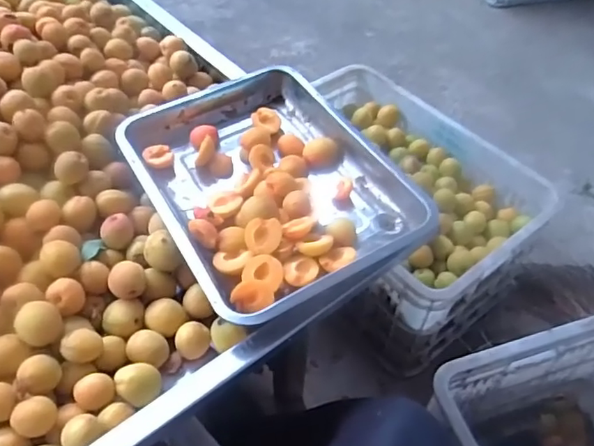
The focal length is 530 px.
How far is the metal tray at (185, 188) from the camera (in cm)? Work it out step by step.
Endpoints: (218, 84), (339, 285)
Real size ≈ 28.4 cm
Size in pixels = √((339 − 218)² + (285 − 84)²) = 235 px
Distance from the camera = focal length × real size / size in pixels = 530 × 28.4 / 235 = 64.1 cm
